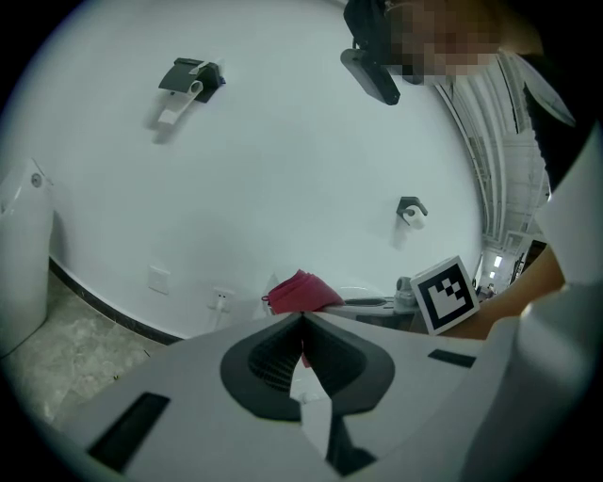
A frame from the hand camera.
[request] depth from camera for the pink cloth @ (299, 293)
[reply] 20.0 cm
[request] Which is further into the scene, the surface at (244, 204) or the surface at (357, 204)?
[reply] The surface at (357, 204)
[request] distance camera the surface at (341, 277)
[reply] 63.3 cm
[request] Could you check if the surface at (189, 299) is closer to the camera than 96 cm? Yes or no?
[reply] Yes
